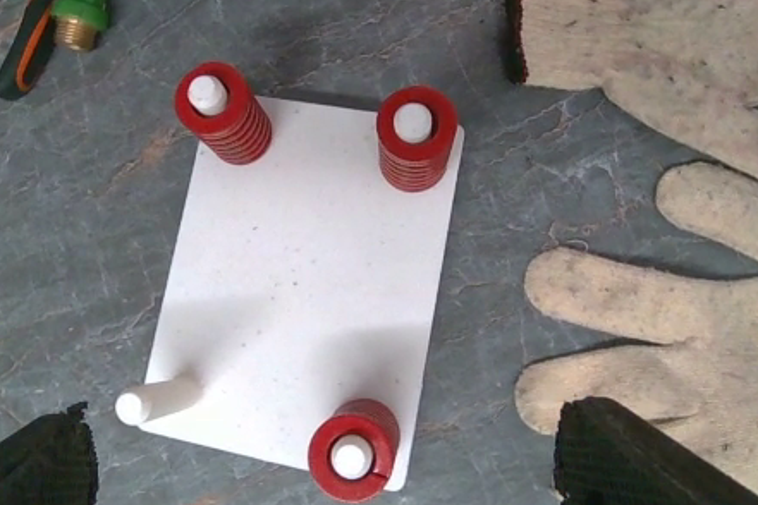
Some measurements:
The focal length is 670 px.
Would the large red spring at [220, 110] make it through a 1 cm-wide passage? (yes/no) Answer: no
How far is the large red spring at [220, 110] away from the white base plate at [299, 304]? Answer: about 9.2 cm
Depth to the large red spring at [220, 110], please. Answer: about 26.1 cm
